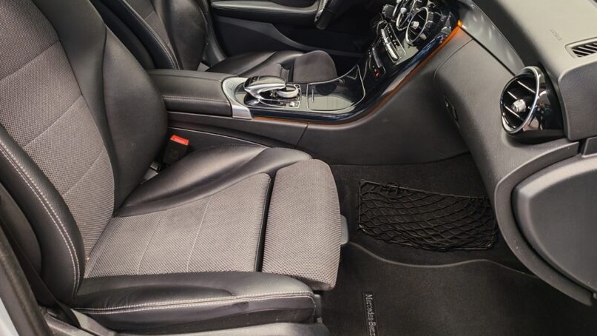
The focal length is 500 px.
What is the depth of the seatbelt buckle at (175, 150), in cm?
117.9
